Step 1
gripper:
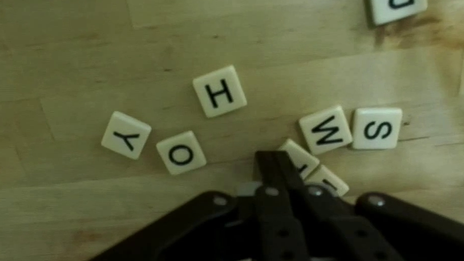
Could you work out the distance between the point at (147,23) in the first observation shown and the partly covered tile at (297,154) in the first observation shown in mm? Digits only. 87
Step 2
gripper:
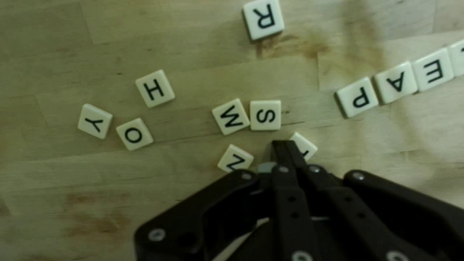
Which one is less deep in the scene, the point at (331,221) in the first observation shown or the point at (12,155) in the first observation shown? point at (331,221) in the first observation shown
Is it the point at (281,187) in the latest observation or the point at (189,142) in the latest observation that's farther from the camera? point at (189,142) in the latest observation
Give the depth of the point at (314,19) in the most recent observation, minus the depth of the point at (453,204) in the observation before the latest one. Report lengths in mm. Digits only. -43
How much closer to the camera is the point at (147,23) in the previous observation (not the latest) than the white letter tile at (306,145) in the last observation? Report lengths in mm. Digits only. 23
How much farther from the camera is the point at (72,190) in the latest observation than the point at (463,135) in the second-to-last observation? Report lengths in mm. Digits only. 29
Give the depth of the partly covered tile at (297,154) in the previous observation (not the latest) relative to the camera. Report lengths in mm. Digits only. 172
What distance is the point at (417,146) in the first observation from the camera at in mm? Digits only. 174
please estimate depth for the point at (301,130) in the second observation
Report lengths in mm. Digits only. 170
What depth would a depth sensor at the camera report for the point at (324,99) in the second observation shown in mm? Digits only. 162
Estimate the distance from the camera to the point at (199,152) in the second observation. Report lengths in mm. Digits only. 182
